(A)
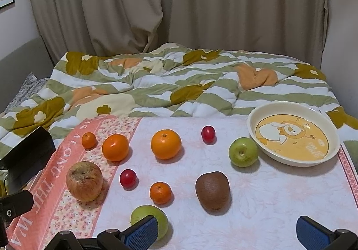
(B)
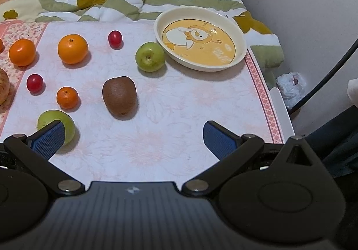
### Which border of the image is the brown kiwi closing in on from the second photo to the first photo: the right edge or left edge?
Right edge.

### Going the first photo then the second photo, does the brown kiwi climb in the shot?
Yes.

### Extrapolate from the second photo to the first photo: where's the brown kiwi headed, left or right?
Right.

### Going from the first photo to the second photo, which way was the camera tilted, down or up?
Down.

